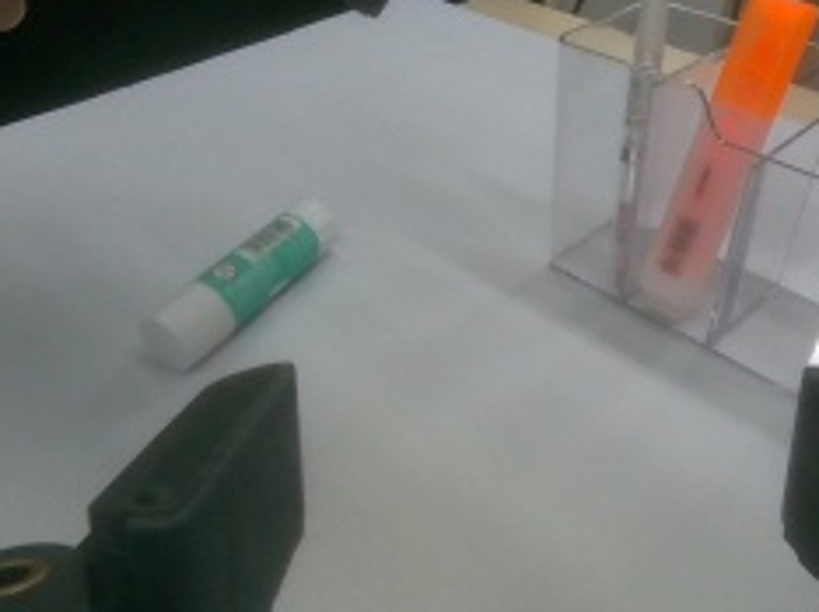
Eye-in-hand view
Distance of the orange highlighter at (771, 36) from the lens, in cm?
26.2 centimetres
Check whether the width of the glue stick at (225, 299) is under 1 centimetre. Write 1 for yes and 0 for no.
0
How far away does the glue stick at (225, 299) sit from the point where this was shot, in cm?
29.8 centimetres
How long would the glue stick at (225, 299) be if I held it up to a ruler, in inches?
3.8 inches
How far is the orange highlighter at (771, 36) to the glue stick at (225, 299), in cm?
22.1 centimetres
